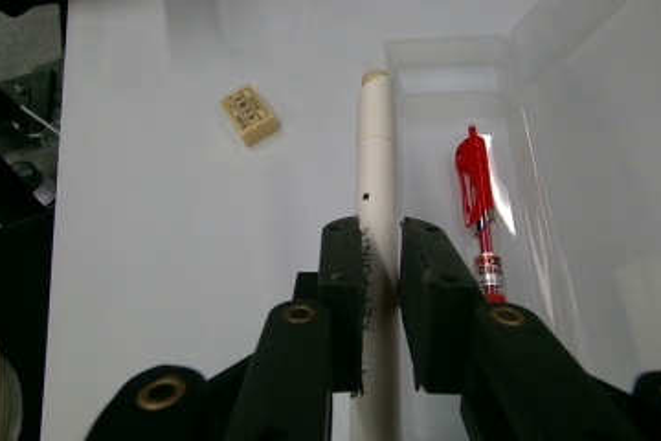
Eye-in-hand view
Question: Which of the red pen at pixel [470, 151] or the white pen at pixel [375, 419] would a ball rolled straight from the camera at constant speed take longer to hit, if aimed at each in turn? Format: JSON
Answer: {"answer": "the red pen"}

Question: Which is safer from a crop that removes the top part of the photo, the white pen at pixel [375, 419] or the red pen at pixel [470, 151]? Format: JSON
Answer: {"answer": "the white pen"}

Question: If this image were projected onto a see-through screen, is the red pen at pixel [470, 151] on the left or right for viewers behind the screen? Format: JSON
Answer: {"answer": "left"}

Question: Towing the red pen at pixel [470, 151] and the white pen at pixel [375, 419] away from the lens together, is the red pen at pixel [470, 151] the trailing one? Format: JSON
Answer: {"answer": "no"}

